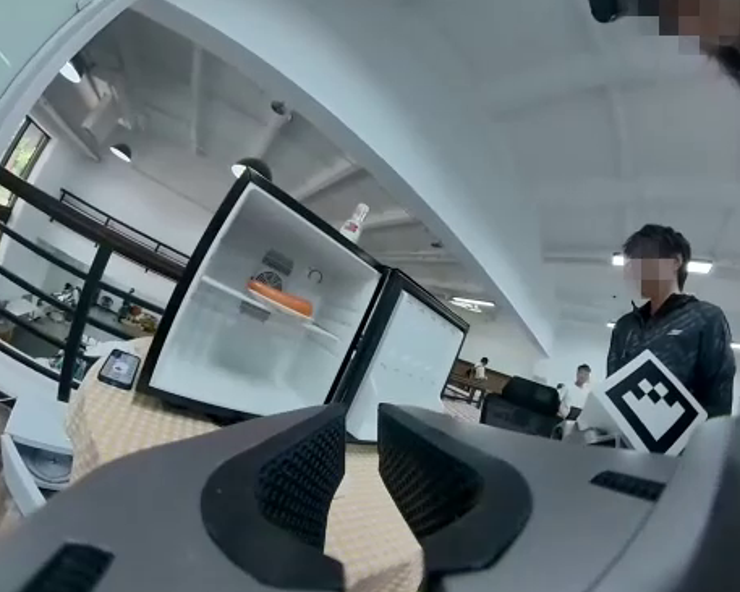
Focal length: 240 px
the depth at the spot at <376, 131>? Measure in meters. 1.480 m
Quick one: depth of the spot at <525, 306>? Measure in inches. 134.2 in
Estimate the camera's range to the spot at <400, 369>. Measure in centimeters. 66.0 cm
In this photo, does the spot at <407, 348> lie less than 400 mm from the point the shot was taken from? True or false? false
